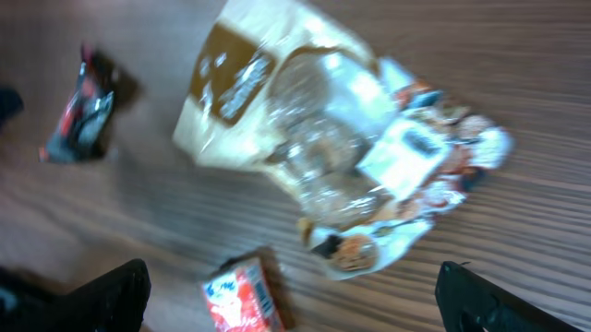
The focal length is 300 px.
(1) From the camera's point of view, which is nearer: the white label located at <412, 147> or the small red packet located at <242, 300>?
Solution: the white label
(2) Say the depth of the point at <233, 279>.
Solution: roughly 24.8 centimetres
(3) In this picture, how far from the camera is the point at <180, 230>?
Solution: roughly 30.2 centimetres
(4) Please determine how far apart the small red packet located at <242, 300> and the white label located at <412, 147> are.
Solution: roughly 17.9 centimetres
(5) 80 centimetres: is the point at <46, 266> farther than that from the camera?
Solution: no
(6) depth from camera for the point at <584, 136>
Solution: roughly 18.1 centimetres
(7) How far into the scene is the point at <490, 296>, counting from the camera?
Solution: roughly 7.0 centimetres
